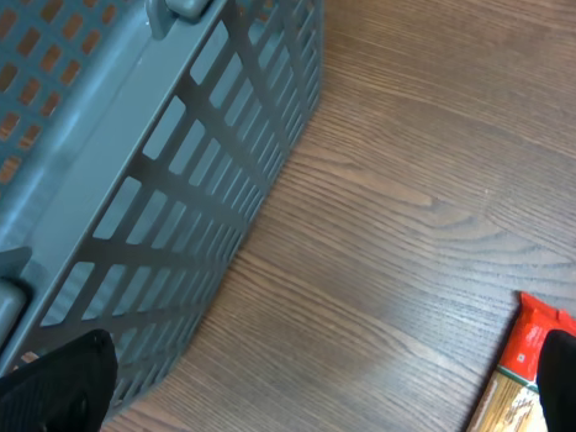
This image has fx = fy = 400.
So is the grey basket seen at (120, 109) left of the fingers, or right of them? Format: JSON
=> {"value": "left"}
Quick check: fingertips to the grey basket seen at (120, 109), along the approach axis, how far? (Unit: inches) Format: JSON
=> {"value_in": 3}
